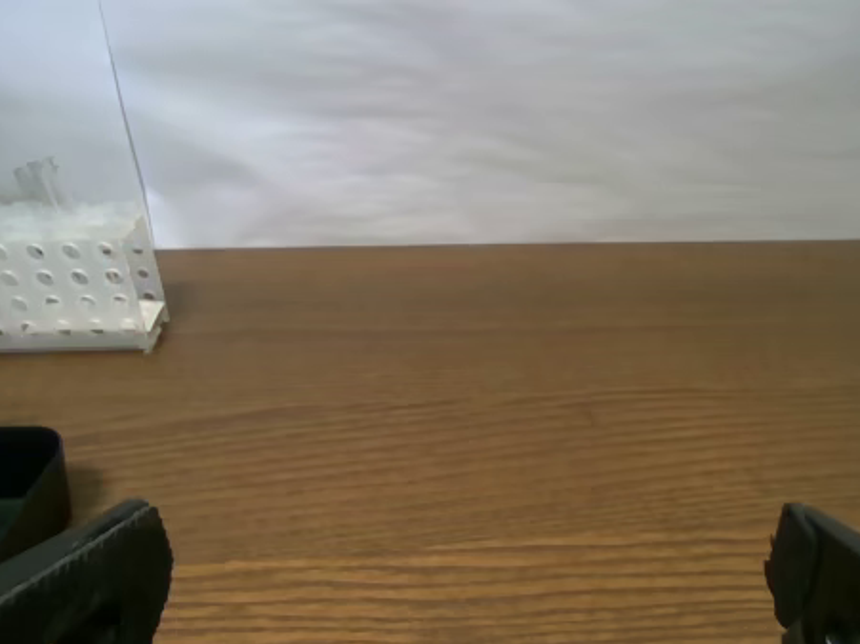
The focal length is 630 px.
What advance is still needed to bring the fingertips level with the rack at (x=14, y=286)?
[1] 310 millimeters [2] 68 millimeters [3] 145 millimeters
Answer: [1]
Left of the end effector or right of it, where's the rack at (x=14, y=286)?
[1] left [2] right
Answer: [1]
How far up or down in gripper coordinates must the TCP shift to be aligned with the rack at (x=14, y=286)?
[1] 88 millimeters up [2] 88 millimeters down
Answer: [2]
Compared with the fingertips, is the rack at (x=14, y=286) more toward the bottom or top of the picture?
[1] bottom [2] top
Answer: [2]
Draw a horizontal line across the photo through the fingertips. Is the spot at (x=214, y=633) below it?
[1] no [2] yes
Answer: [2]
